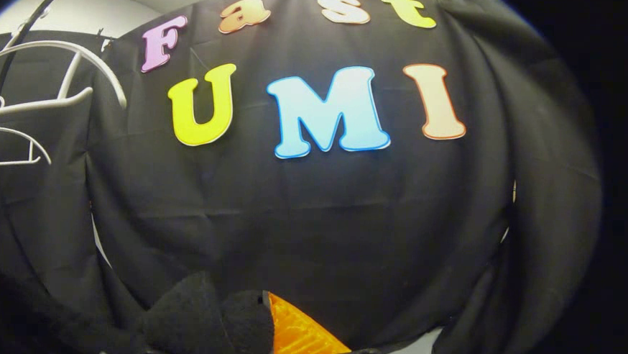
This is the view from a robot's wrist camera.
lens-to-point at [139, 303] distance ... 0.73 m
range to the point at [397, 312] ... 0.72 m
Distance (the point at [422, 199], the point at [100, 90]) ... 1.46 m
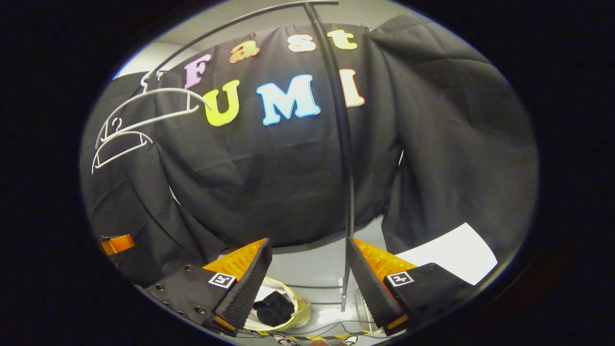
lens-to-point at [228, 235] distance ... 1.09 m
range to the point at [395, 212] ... 1.01 m
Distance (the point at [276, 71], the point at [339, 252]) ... 1.53 m
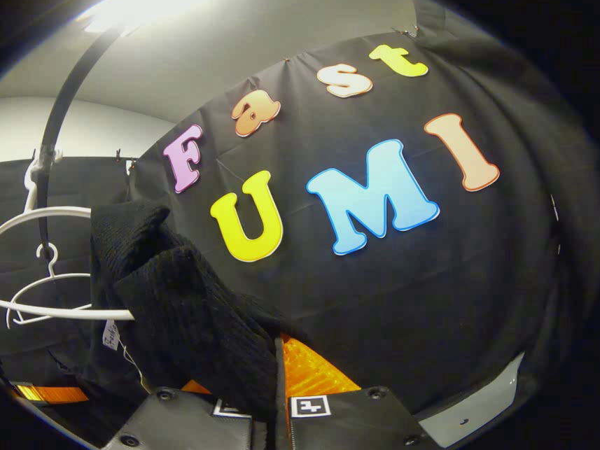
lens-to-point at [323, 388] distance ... 0.07 m
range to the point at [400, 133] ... 0.61 m
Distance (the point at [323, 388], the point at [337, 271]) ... 0.60 m
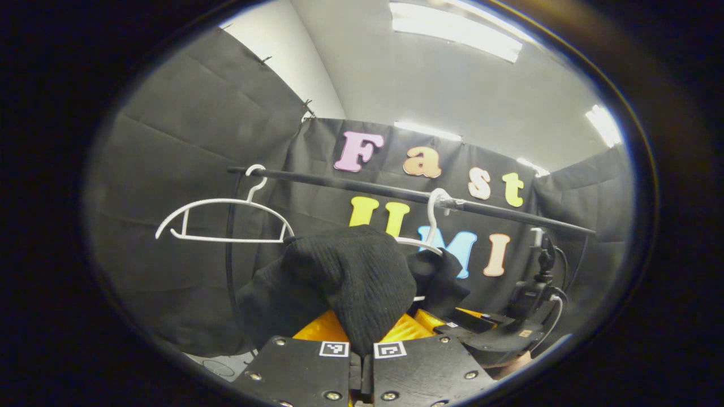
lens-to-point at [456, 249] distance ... 0.92 m
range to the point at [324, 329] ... 0.07 m
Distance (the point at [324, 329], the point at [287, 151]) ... 1.45 m
